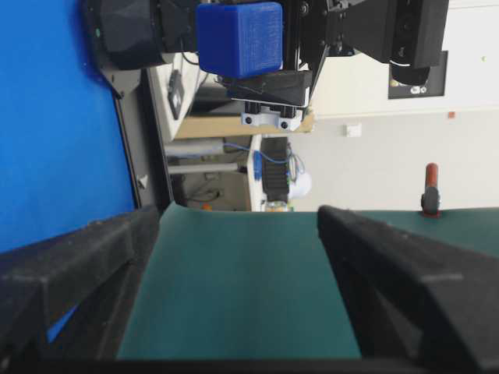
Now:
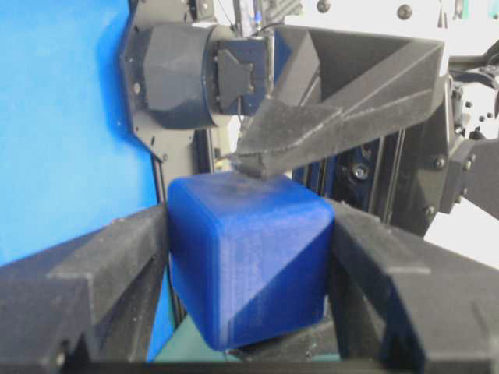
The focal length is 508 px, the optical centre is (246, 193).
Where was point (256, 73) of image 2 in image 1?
[192, 15]
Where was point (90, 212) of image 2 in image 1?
[74, 133]
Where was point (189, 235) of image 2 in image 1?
[220, 23]
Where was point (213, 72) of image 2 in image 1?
[157, 16]
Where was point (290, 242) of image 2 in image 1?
[268, 19]
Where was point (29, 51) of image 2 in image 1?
out of view
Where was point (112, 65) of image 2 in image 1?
[76, 13]
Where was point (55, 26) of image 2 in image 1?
out of view
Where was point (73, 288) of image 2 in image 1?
on the gripper
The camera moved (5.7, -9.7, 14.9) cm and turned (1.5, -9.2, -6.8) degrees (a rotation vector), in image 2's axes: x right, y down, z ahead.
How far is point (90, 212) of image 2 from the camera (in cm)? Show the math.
In image 1: (74, 133)
Lens distortion: small
Without the rotation = (74, 133) rotated by (-1.5, 9.2, 6.8) degrees = (168, 134)
Parallax in x = 168 − 90 = 78 px
Pixels from centre = 168 − 246 = -78 px
Depth = (focal length × move right − pixels from centre × move ahead) ÷ parallax = (508 × 5.7 − (-78) × 14.9) ÷ 78 = (2895.6 − (-1162.2)) ÷ 78 = 4057.8 ÷ 78 = 52.0 cm
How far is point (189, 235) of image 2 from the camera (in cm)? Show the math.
In image 1: (220, 23)
Lens distortion: small
Without the rotation = (220, 23) rotated by (-1.5, 9.2, 6.8) degrees = (321, 39)
Parallax in y = 39 − 235 = -196 px
Pixels from centre = 39 − 193 = -154 px
Depth = (focal length × move down − pixels from centre × move ahead) ÷ parallax = (508 × (-9.7) − (-154) × 14.9) ÷ (-196) = (-4927.6 − (-2294.6)) ÷ (-196) = -2633 ÷ (-196) = 13.4 cm
